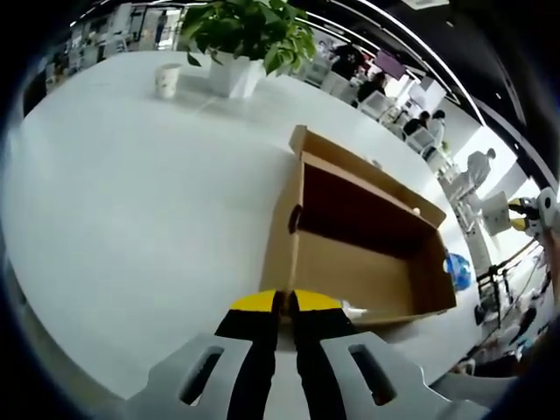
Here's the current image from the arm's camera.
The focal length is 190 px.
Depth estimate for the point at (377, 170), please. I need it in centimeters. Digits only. 36.1
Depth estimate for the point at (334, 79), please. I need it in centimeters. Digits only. 216.9
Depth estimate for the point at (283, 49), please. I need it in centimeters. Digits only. 32.8
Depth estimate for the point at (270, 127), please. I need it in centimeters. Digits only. 39.1
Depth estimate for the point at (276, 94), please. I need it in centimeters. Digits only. 54.9
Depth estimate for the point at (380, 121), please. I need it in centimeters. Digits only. 239.8
